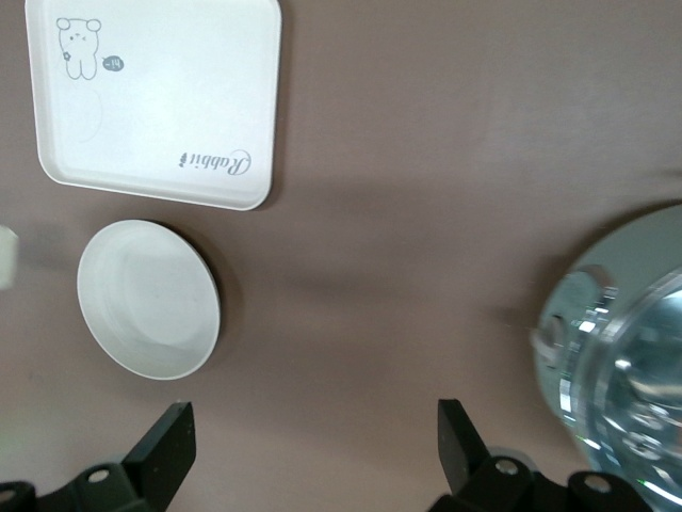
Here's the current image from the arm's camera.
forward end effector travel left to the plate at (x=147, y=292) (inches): 14
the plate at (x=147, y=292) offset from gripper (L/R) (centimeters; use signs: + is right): -23
